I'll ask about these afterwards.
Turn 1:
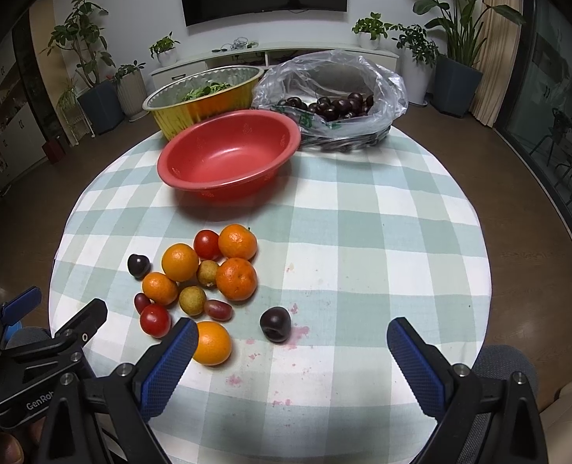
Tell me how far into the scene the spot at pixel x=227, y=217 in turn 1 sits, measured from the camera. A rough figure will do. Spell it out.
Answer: Twenty-nine centimetres.
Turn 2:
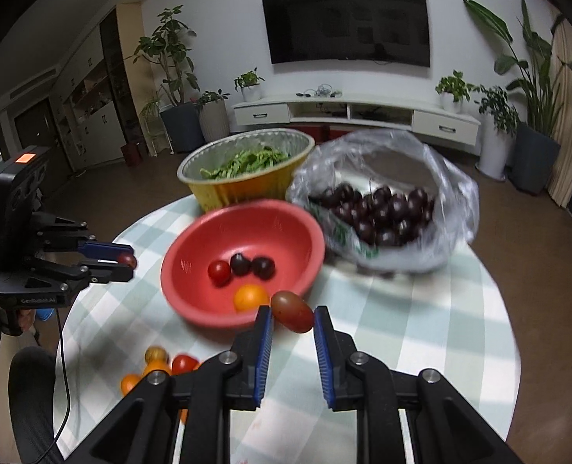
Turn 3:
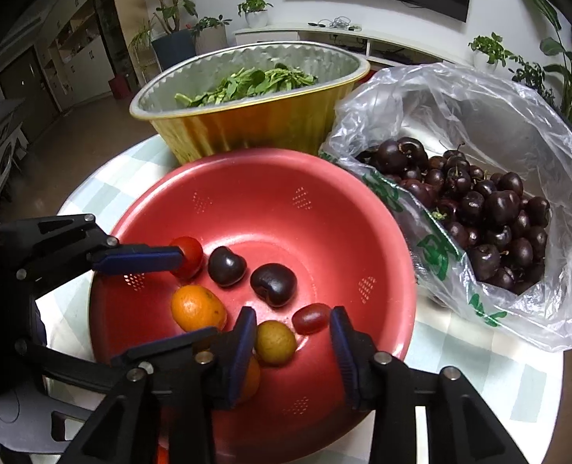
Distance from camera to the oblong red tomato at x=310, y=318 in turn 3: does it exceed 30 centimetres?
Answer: No.
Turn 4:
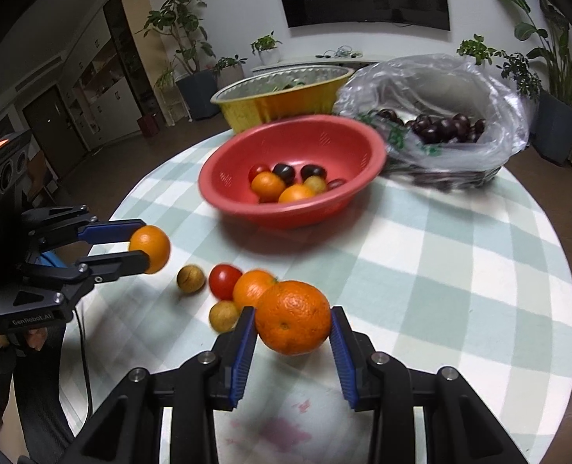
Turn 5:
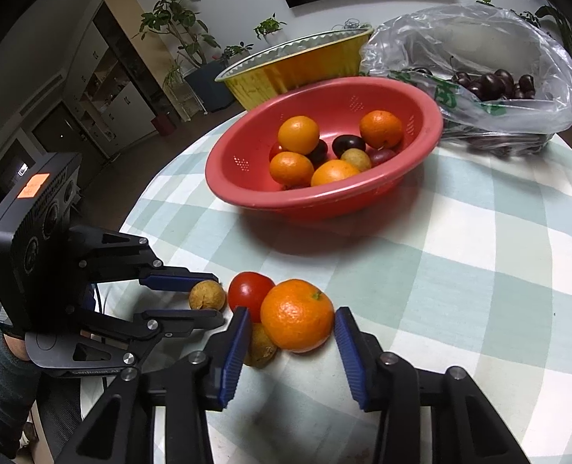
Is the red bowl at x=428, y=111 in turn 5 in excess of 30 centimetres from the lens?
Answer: No.
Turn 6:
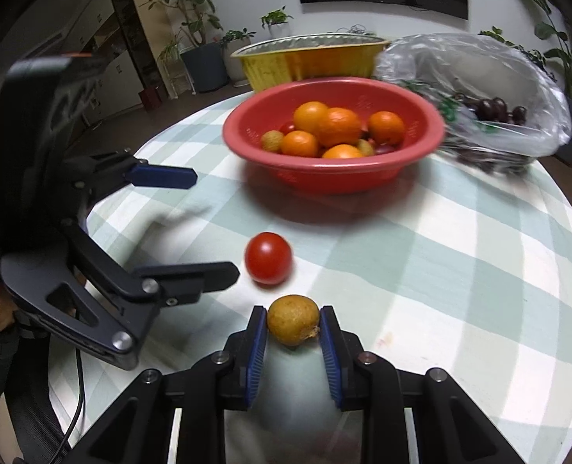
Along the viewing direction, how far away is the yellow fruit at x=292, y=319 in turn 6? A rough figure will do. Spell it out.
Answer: Eleven centimetres.
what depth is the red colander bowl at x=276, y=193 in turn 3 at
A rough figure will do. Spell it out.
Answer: Eighteen centimetres.
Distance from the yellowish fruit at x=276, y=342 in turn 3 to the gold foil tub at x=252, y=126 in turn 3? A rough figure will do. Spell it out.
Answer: Fourteen centimetres.
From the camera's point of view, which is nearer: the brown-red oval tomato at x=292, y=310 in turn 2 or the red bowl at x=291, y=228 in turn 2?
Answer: The brown-red oval tomato.
